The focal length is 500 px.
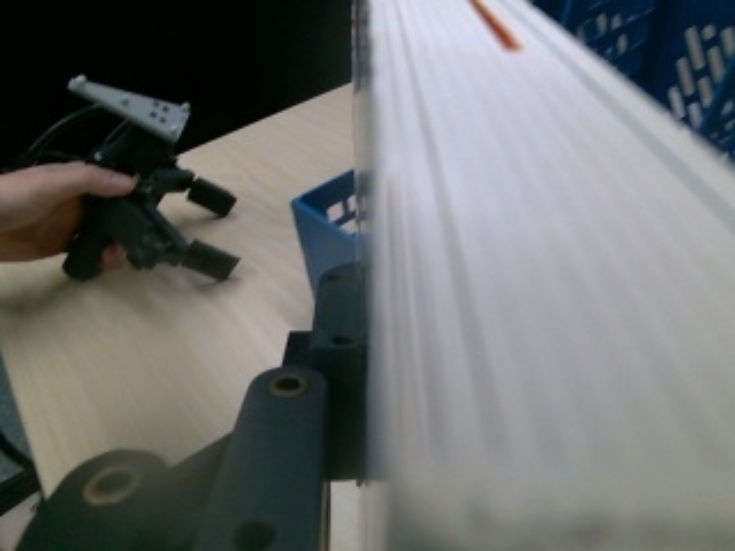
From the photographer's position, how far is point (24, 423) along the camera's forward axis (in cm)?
30.6

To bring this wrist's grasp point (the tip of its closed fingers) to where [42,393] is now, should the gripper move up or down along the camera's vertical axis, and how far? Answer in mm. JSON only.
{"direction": "down", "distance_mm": 70}

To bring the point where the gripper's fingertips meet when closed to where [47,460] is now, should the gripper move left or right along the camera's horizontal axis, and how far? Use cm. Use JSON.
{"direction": "left", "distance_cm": 19.3}

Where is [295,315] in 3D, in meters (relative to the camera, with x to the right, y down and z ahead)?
(-0.052, 0.029, 0.354)

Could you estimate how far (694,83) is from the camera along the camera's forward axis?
32.8 centimetres

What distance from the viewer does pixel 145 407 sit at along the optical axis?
1.006 feet

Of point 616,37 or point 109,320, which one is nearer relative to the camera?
point 616,37

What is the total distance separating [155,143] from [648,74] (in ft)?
1.143

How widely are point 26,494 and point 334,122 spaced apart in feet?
1.588

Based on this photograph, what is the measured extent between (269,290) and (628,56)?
0.948ft

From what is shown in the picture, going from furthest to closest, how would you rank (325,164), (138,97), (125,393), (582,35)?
(325,164)
(138,97)
(125,393)
(582,35)

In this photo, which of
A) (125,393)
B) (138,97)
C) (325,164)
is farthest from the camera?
(325,164)

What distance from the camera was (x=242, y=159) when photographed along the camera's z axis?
0.550 m

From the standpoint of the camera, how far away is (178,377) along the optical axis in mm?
322

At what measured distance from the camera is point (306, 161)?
53.0 centimetres

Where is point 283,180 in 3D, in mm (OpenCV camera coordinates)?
(-86, -97, 507)

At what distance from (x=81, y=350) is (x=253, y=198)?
208mm

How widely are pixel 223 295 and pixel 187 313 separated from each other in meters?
0.030

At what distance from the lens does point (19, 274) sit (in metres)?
0.429

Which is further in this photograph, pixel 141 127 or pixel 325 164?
pixel 325 164

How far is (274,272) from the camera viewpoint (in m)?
0.394

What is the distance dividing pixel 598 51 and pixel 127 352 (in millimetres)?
359

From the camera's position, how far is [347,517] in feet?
0.792

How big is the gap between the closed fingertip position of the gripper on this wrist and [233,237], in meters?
0.350

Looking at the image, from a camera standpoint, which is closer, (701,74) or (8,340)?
(701,74)

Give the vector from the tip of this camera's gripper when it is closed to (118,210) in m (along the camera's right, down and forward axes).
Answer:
(-0.185, -0.056, 0.240)

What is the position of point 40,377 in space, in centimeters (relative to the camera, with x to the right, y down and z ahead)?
(-22.5, 7.0, 33.3)
